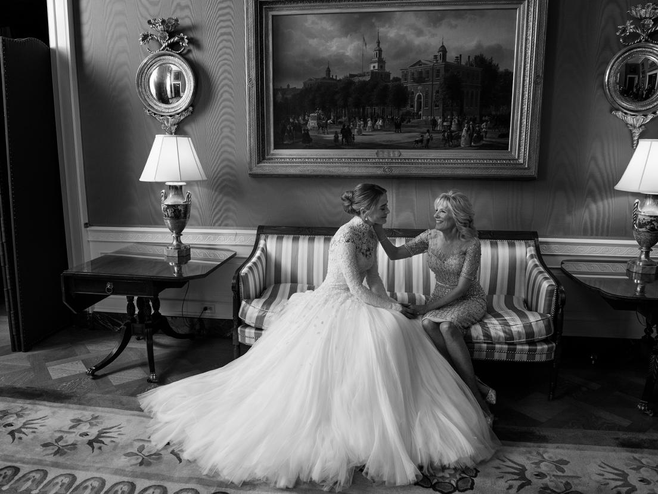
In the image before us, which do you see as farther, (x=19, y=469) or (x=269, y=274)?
(x=269, y=274)

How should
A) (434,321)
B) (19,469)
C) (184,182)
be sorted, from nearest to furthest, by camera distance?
1. (19,469)
2. (434,321)
3. (184,182)

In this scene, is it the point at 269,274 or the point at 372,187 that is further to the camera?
the point at 269,274

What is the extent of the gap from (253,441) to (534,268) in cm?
224

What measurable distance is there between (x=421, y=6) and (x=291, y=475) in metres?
3.11

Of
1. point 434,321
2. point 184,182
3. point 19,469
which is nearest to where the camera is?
point 19,469

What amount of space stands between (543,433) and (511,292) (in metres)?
1.13

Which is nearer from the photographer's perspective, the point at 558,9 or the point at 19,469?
the point at 19,469

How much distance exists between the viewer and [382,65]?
392 centimetres

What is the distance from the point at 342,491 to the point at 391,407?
1.44 ft

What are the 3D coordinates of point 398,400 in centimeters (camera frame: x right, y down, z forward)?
(34, 75, 268)

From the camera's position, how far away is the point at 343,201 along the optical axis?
3.19 m

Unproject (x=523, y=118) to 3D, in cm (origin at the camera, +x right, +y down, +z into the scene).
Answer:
(135, -89, 385)

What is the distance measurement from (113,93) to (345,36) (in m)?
1.85

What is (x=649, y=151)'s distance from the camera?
136 inches

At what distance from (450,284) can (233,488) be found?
171 centimetres

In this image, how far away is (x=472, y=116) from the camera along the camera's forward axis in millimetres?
3909

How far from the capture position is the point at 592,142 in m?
3.88

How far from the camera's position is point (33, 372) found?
12.2ft

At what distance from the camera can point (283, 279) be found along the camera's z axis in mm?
4080

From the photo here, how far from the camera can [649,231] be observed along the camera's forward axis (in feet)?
11.5

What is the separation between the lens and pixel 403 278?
3971 millimetres

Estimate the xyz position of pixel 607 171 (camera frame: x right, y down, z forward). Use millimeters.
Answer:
(1955, -530, 3910)
